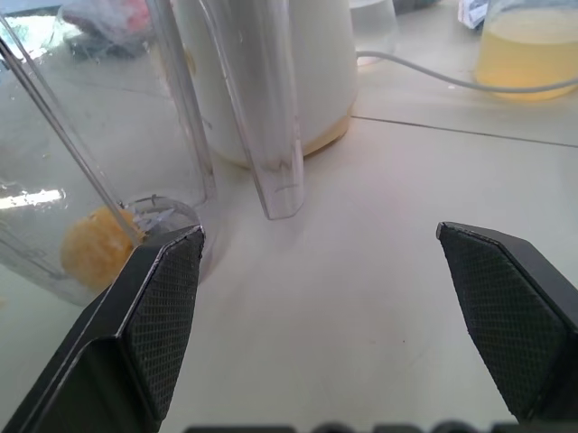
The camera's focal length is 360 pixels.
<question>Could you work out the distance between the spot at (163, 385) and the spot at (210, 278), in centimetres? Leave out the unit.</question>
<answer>14.7</answer>
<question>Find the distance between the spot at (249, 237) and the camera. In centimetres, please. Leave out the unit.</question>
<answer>23.0</answer>
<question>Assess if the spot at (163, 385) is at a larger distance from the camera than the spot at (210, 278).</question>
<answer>no</answer>
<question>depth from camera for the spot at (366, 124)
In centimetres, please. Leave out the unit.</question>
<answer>30.3</answer>
